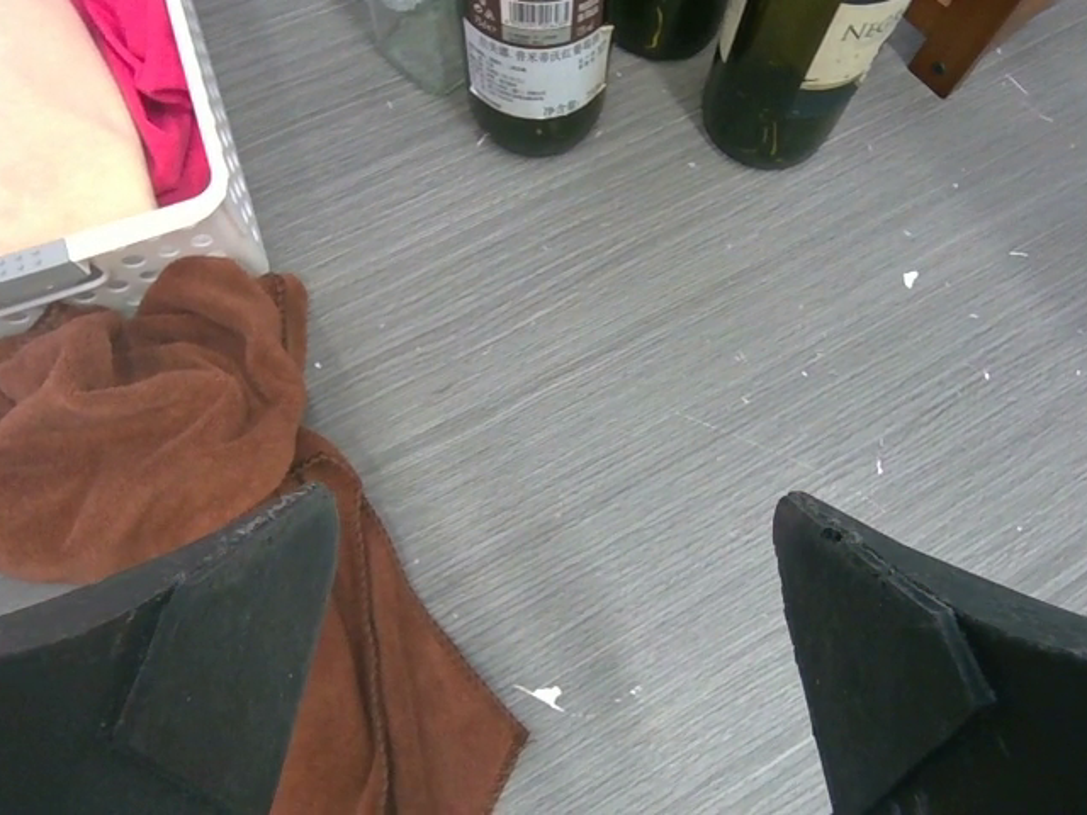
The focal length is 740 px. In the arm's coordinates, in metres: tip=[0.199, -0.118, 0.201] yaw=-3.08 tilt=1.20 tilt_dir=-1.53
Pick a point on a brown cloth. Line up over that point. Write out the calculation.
Brown cloth: at (107, 433)
Where the gripper would land: (541, 588)
Error right in the picture ≈ -0.166 m
Error up in the picture ≈ 0.050 m
Picture right, in the arm's axes = (cos(yaw), sin(yaw)) = (cos(-3.08), sin(-3.08)) = (-0.998, -0.062)
Picture up, in the arm's axes = (-sin(yaw), cos(yaw)) = (0.062, -0.998)
Move = error right · picture right + error up · picture up = -0.166 · (-0.998, -0.062) + 0.050 · (0.062, -0.998) = (0.169, -0.040) m
Goal = tip + move = (0.199, -0.118) + (0.169, -0.040) = (0.368, -0.158) m
Distance to move = √(0.169² + (-0.040)²) = 0.174 m
Lined up already (within 0.02 m)? 0.174 ≥ 0.02, so no
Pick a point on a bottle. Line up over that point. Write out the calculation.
Bottle: at (537, 41)
Where the gripper would land: (541, 588)
Error right in the picture ≈ -0.004 m
Error up in the picture ≈ 0.220 m
Picture right, in the arm's axes = (cos(yaw), sin(yaw)) = (cos(-3.08), sin(-3.08)) = (-0.998, -0.062)
Picture up, in the arm's axes = (-sin(yaw), cos(yaw)) = (0.062, -0.998)
Move = error right · picture right + error up · picture up = -0.004 · (-0.998, -0.062) + 0.220 · (0.062, -0.998) = (0.018, -0.219) m
Goal = tip + move = (0.199, -0.118) + (0.018, -0.219) = (0.217, -0.337) m
Distance to move = √(0.018² + (-0.219)²) = 0.220 m
Lined up already (within 0.02 m)? 0.220 ≥ 0.02, so no
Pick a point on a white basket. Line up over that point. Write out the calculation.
White basket: at (97, 267)
Where the gripper would land: (541, 588)
Error right in the picture ≈ -0.183 m
Error up in the picture ≈ 0.120 m
Picture right, in the arm's axes = (cos(yaw), sin(yaw)) = (cos(-3.08), sin(-3.08)) = (-0.998, -0.062)
Picture up, in the arm's axes = (-sin(yaw), cos(yaw)) = (0.062, -0.998)
Move = error right · picture right + error up · picture up = -0.183 · (-0.998, -0.062) + 0.120 · (0.062, -0.998) = (0.190, -0.108) m
Goal = tip + move = (0.199, -0.118) + (0.190, -0.108) = (0.389, -0.226) m
Distance to move = √(0.190² + (-0.108)²) = 0.219 m
Lined up already (within 0.02 m)? 0.219 ≥ 0.02, so no
